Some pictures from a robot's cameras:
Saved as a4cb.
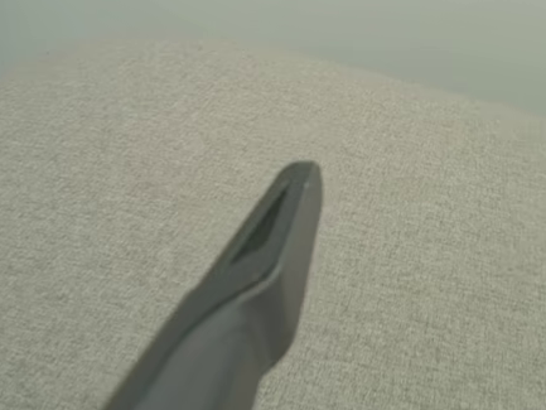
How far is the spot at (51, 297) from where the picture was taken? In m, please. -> 0.279 meters
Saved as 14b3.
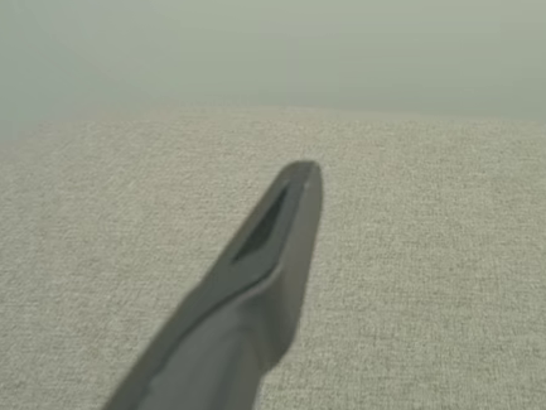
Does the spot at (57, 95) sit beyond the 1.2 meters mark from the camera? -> no
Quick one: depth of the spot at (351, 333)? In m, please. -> 0.288 meters
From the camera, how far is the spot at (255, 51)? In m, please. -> 0.814 meters
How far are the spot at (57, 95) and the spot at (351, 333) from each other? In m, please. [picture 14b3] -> 0.742 meters
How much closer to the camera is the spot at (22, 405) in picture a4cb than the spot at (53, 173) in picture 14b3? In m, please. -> 0.216 meters
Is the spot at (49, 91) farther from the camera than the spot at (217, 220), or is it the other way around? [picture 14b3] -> the spot at (49, 91)
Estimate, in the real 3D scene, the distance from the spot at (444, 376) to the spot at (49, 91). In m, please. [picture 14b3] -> 0.793 meters
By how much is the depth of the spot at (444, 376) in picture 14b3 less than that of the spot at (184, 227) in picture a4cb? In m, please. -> 0.052 meters
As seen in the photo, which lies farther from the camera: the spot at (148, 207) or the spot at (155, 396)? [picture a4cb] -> the spot at (148, 207)
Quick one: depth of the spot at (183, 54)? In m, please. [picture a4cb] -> 0.490 meters
